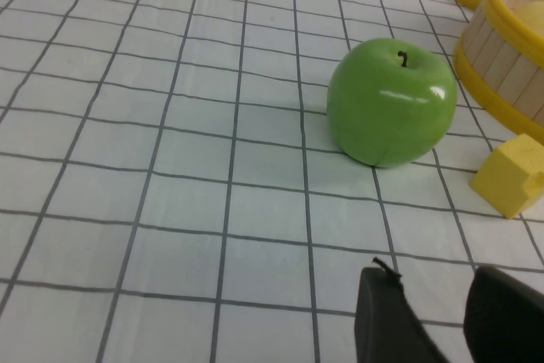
Measured across, the green apple at x=392, y=87 comes to 7.7 cm.
distance from the green apple at x=392, y=87 to the yellow bun at x=542, y=15 is roughly 21.7 cm
The estimated depth of the yellow bun at x=542, y=15 from the camera is 38.1 cm.
